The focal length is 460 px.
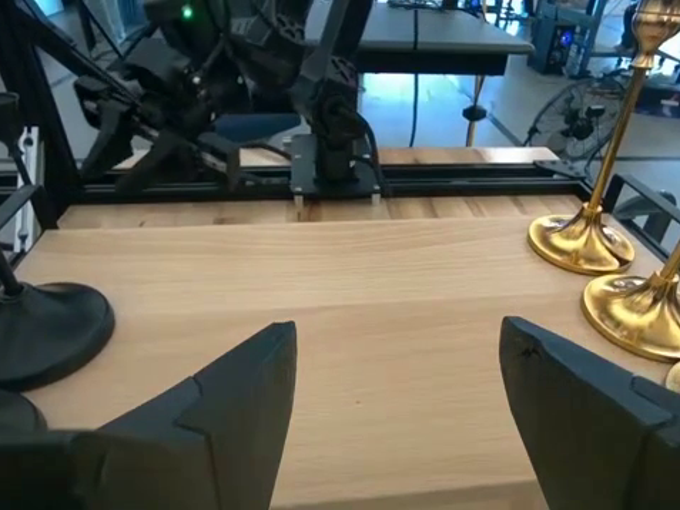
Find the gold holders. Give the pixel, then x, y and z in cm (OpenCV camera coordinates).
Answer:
[649, 312], at (16.4, 3.1, 23.6)

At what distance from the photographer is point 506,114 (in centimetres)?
350.6

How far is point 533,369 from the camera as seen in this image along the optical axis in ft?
0.291

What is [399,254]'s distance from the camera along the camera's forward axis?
30.4cm

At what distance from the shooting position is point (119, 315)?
250 millimetres

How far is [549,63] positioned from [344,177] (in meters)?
4.721

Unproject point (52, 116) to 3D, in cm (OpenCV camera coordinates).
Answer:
(-35.0, -16.9, 57.6)

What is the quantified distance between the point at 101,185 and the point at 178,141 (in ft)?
0.884

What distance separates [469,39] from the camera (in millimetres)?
933

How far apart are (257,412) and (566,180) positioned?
2.393 ft

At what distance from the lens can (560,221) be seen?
32.1 centimetres

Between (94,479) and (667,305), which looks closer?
(94,479)

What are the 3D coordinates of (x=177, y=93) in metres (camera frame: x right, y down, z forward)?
(-0.153, -0.153, 0.442)

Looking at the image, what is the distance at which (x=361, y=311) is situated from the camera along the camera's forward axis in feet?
0.843

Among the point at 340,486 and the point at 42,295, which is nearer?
the point at 340,486

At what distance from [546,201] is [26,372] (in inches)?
25.60

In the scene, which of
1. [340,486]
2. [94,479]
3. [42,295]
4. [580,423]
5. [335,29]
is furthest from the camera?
[335,29]

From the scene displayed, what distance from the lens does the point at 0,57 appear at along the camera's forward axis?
52.6cm

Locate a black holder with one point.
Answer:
(30, 334)
